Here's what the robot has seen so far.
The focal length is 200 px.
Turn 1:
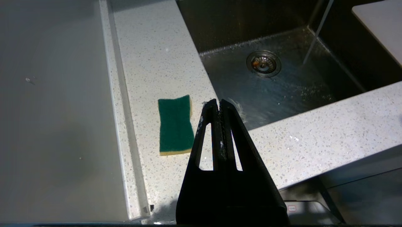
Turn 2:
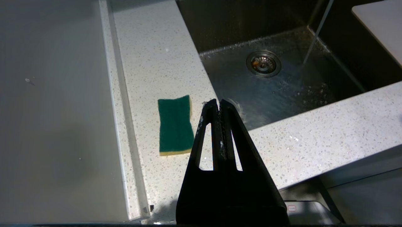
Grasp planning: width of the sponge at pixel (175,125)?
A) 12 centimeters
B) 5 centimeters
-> B
